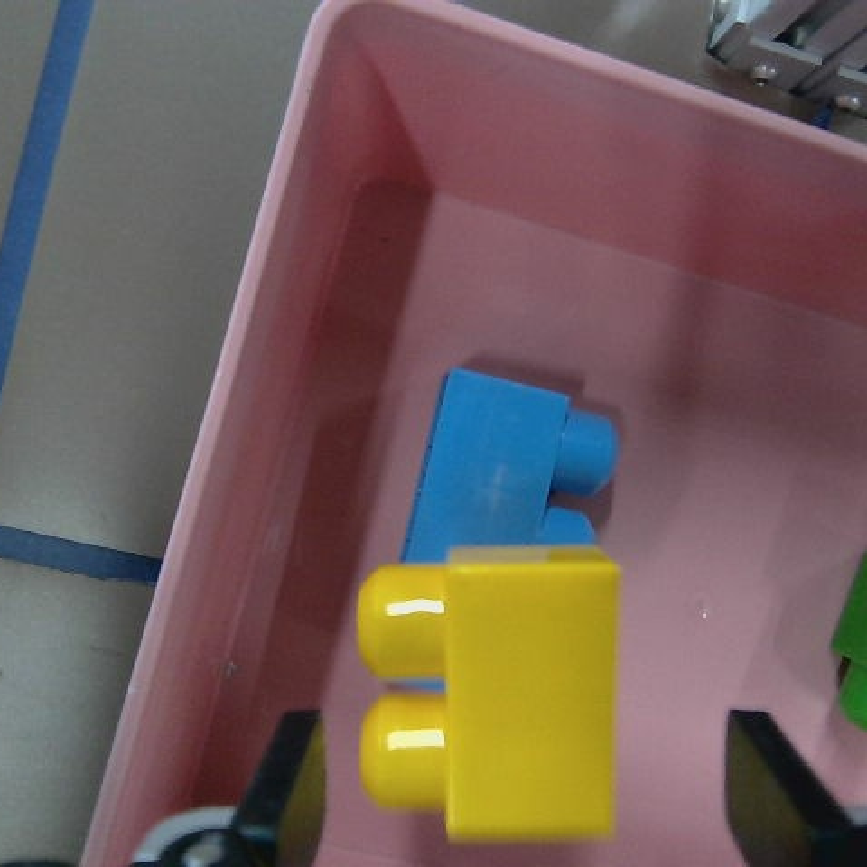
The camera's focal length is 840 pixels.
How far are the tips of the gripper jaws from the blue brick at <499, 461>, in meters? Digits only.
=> 0.104
